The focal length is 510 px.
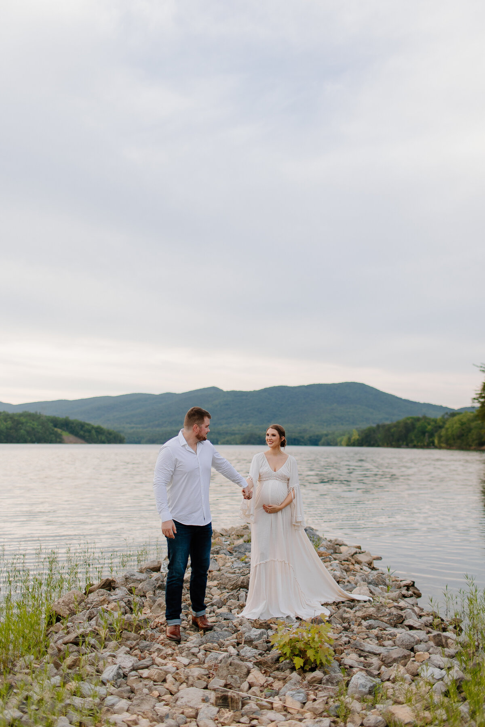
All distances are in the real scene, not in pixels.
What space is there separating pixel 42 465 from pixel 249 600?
58419mm

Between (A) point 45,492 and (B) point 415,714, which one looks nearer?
(B) point 415,714

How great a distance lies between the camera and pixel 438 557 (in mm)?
15250

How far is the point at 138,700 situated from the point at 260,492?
3667 mm

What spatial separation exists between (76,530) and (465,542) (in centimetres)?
1405

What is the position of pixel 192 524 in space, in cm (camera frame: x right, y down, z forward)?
(-69, 226, 721)

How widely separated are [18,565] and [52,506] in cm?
1348

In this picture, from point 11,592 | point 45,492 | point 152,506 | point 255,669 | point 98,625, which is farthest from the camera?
point 45,492

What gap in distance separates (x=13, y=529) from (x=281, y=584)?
14.9 meters

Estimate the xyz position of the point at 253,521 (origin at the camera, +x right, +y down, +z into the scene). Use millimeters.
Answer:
(177, 2604, 8484)

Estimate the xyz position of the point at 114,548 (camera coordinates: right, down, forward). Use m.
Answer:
(-3.98, 5.77, 16.02)

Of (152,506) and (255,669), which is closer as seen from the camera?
(255,669)

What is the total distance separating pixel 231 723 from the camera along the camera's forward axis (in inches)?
195

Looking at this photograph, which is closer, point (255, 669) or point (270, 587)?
point (255, 669)

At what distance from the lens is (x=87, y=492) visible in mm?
33531

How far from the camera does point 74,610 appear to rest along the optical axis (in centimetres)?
828

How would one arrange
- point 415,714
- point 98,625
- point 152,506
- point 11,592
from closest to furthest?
point 415,714 → point 98,625 → point 11,592 → point 152,506

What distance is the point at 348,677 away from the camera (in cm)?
584

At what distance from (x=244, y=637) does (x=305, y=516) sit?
1768cm

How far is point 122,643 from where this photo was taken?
6938mm

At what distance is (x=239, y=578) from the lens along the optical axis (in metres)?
10.3

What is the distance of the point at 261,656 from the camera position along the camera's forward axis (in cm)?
653

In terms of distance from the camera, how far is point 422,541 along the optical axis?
1778 cm
